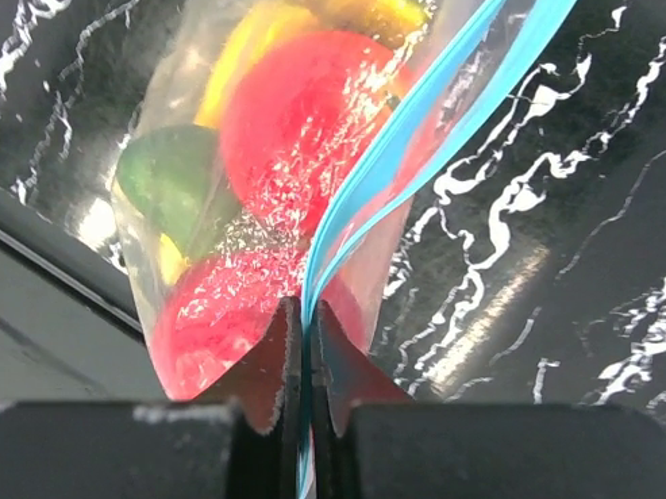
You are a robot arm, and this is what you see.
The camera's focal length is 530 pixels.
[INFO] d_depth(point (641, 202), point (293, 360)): 24.3 centimetres
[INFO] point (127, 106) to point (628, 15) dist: 31.4 centimetres
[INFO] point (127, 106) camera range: 34.0 centimetres
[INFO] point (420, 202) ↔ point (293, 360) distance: 26.2 centimetres
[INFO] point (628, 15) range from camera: 31.4 centimetres
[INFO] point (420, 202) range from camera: 34.8 centimetres
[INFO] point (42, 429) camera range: 3.3 centimetres
